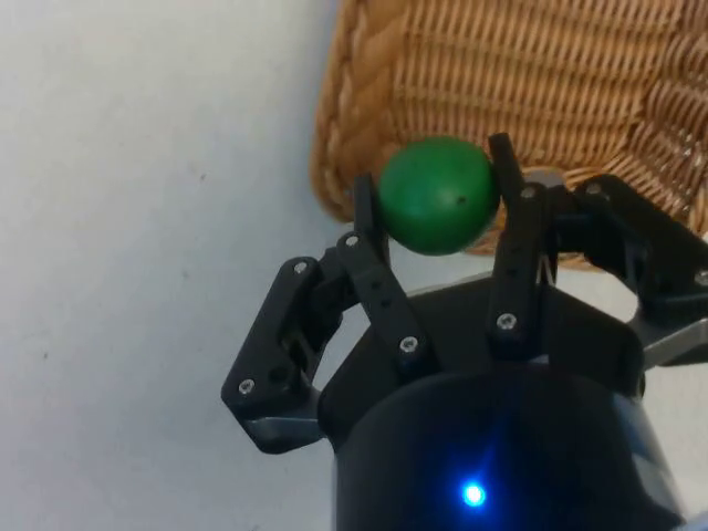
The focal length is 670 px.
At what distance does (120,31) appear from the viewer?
1.070ft

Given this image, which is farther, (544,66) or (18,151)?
(18,151)

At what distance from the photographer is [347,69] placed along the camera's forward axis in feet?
0.91

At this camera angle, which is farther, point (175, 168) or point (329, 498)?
point (329, 498)

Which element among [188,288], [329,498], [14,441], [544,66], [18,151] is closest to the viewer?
[544,66]

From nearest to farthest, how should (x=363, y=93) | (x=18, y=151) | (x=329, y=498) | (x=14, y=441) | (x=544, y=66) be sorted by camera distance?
(x=363, y=93) → (x=544, y=66) → (x=18, y=151) → (x=14, y=441) → (x=329, y=498)

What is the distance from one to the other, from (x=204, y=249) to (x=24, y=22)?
0.14 meters

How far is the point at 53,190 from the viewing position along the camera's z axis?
37.2 centimetres

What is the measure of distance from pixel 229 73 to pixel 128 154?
72 mm

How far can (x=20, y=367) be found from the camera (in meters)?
0.44

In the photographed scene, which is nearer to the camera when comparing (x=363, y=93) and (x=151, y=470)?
(x=363, y=93)

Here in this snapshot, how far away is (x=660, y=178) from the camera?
0.34m

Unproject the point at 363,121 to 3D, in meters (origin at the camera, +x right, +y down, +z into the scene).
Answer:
(0.003, -0.073, 0.312)

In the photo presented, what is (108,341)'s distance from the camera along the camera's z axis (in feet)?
1.42

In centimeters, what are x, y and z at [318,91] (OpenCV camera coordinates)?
(-1.9, -9.4, 34.2)

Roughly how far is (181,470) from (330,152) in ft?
1.01

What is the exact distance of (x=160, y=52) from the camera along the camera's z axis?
33.1 cm

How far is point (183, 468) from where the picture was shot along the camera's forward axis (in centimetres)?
50.0

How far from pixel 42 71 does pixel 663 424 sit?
0.45 metres

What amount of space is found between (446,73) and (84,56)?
177 millimetres

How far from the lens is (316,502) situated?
52.4cm

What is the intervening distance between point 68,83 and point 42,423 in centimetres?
24.8

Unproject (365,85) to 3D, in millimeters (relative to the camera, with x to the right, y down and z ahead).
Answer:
(4, -85, 299)
